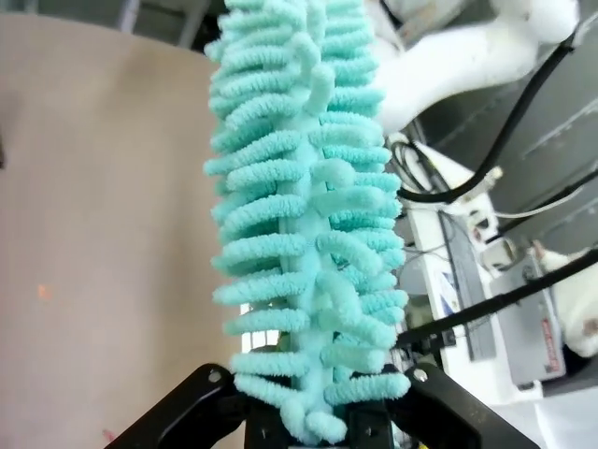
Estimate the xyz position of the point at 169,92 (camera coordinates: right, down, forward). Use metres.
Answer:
(-0.298, -0.328, 0.648)

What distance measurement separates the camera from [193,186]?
566 mm

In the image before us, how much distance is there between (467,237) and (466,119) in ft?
4.959

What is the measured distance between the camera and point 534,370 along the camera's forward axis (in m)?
0.695

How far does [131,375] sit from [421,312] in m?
0.593

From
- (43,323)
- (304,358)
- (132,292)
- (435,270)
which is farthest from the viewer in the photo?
(435,270)

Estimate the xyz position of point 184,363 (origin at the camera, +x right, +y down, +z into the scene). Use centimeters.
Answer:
(-16.1, 16.1, 41.0)

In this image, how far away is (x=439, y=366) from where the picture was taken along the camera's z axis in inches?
26.32

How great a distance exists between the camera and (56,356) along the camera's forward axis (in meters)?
0.315

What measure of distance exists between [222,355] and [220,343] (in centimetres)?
1.8

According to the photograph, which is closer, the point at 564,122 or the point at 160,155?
the point at 160,155

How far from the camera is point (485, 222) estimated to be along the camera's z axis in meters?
1.001

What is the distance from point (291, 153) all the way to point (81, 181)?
49.2 centimetres

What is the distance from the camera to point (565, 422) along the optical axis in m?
0.420

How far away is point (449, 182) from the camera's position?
1042 millimetres

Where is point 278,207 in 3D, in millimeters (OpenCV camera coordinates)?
(-8, -10, 94)

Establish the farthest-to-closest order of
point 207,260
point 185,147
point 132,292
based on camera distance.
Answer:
1. point 185,147
2. point 207,260
3. point 132,292

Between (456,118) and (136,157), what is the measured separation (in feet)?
7.165

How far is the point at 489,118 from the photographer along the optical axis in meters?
1.896

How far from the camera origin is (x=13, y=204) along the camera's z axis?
357mm

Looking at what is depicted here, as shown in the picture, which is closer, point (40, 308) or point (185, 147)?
point (40, 308)

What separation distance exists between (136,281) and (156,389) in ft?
0.496
